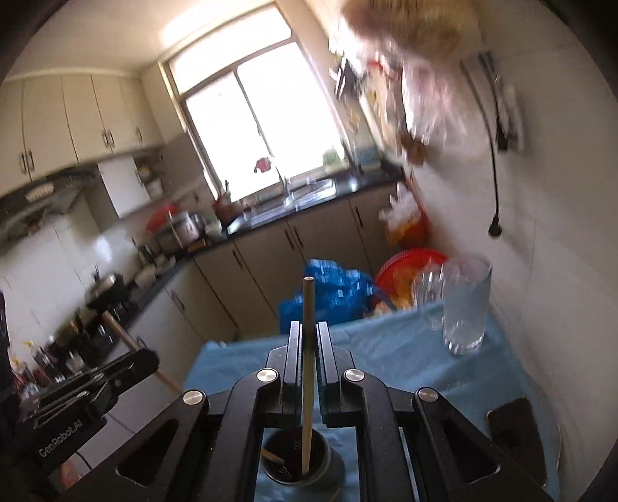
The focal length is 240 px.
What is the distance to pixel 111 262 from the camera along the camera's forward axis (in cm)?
131.0

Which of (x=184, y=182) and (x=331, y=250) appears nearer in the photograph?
(x=331, y=250)

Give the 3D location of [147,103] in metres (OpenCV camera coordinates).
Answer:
(-1.404, -1.466, 1.387)

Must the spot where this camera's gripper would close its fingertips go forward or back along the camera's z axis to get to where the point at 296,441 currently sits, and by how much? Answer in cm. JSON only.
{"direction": "forward", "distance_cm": 10.2}

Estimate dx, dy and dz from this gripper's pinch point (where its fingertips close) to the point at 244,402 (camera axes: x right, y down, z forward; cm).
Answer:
(-1.9, 0.5, -6.7)

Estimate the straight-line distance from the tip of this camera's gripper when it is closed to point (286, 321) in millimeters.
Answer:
700

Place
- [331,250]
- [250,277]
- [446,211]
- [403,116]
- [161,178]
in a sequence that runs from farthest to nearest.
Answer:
[161,178] → [250,277] → [331,250] → [446,211] → [403,116]

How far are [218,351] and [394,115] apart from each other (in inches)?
34.48

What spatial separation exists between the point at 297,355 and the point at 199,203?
2.077 metres

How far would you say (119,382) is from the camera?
8.8 centimetres

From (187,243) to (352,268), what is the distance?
3.609 feet

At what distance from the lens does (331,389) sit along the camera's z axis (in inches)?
2.84

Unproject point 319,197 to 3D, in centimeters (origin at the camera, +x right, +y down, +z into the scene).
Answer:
(8.7, -39.9, 132.5)

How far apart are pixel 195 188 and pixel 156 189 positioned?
0.359 meters

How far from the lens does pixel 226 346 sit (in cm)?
58.2

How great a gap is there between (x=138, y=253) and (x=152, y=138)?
0.970 m

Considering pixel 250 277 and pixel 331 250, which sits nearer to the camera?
pixel 331 250

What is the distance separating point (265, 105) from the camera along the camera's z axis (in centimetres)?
154.0

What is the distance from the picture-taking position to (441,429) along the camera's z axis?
0.155ft

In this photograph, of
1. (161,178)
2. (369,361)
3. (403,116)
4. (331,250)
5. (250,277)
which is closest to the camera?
(369,361)

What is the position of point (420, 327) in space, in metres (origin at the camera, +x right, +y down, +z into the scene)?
(0.225, 0.117, 0.410)

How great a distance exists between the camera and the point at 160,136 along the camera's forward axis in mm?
1560

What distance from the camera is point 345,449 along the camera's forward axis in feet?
0.872

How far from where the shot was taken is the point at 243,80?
143.1cm

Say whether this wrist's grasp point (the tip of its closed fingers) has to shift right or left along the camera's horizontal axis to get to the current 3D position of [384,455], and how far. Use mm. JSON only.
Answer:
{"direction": "right", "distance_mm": 19}

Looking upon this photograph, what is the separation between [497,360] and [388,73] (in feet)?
2.136
